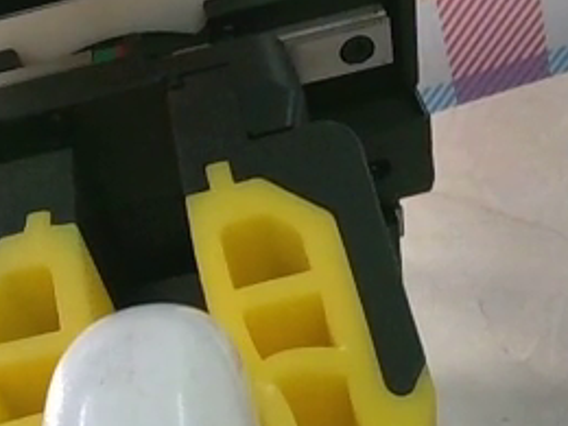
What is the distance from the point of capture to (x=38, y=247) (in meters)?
0.116

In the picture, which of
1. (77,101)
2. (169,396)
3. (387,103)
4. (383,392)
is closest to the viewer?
(169,396)

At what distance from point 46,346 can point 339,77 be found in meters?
0.071

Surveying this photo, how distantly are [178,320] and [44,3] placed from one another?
0.050m

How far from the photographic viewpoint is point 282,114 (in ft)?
0.403

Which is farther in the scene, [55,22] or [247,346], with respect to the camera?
[55,22]

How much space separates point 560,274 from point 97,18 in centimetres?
47.9

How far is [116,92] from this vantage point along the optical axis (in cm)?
12.9

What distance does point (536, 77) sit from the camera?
0.810 m

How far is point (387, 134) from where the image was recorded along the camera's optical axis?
0.505 feet

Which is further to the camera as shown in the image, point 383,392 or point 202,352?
point 383,392

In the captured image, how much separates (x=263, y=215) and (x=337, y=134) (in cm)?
1.6

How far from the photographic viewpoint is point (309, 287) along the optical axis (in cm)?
11.1

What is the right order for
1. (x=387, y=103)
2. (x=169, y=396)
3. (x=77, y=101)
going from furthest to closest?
(x=387, y=103) > (x=77, y=101) > (x=169, y=396)

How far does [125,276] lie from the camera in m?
0.152

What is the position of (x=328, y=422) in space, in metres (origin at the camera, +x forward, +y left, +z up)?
(0.109, -0.005, -0.026)

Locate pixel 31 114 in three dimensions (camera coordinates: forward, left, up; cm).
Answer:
(12.8, 3.9, 1.5)

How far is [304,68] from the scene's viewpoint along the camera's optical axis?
0.147 metres

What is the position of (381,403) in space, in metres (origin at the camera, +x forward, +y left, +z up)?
(0.105, -0.012, -0.023)

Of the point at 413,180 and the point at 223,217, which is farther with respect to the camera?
the point at 413,180

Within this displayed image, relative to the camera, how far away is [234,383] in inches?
3.33

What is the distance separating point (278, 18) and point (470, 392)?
411mm

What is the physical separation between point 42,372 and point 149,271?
4.5 centimetres
